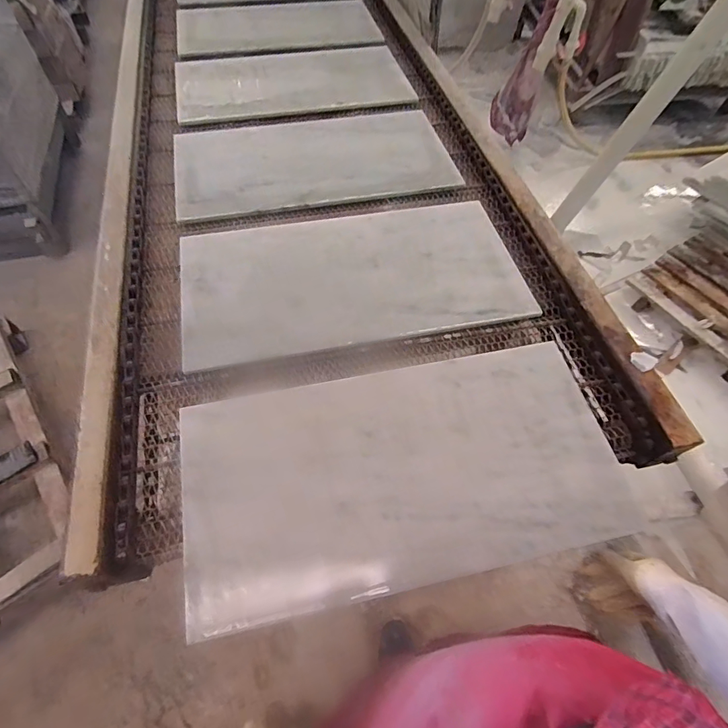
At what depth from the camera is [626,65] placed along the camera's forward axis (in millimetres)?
2012

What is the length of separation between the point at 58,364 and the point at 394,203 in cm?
132.8

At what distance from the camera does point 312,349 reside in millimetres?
660

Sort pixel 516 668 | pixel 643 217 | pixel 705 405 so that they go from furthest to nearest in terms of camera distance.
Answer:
pixel 643 217
pixel 705 405
pixel 516 668

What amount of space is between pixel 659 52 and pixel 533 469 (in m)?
2.41

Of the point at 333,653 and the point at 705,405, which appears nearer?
the point at 333,653

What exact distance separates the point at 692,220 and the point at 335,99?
1728 mm

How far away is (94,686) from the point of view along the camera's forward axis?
959mm

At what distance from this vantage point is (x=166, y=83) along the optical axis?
104.3 cm

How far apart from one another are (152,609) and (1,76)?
1.82 metres

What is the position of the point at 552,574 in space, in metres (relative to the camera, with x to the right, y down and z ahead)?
(0.499, 0.565, 1.096)

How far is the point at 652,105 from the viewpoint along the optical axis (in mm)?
1390

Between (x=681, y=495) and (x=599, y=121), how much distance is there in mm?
1959

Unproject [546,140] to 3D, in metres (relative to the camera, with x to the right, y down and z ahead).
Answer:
(0.943, -1.164, 2.238)

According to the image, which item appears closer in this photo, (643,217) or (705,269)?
(705,269)

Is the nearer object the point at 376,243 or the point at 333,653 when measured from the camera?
the point at 376,243

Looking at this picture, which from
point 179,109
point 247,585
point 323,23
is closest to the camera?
point 247,585

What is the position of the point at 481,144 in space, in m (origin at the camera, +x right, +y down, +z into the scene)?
(0.274, -0.517, 1.004)

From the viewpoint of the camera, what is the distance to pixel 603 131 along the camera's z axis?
7.318 ft

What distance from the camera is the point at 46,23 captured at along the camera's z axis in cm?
177.5

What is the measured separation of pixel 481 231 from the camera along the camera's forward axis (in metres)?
0.81

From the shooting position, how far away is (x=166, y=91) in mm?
1027

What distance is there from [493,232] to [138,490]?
0.75 meters
